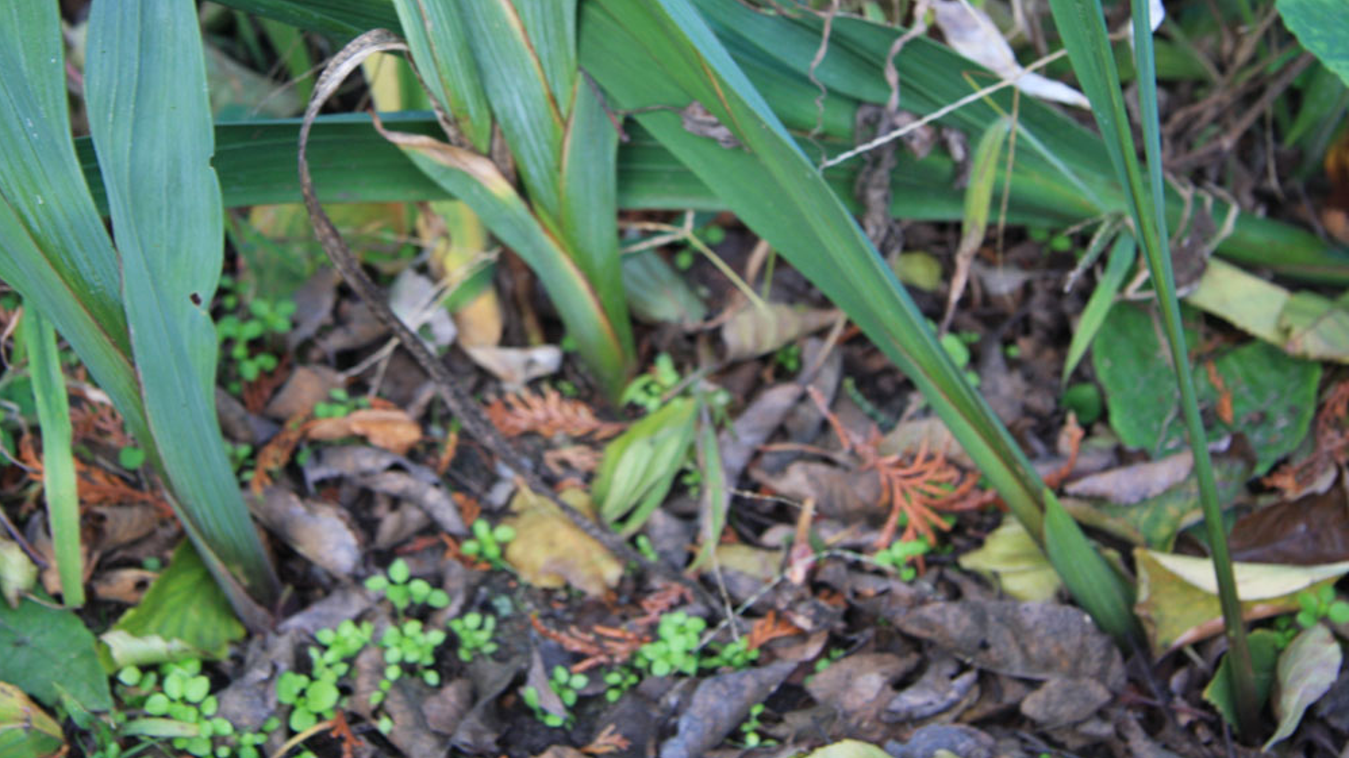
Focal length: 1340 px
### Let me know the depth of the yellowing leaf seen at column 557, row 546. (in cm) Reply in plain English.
The camera is 56.4 cm from the yellowing leaf seen at column 557, row 546.

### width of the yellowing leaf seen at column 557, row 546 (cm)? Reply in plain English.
4.2 cm

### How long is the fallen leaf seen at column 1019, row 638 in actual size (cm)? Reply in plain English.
Somewhere around 8.7 cm.

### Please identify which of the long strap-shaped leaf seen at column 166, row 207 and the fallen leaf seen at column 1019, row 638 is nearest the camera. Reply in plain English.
Going with the long strap-shaped leaf.

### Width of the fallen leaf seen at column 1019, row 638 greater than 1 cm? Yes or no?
yes

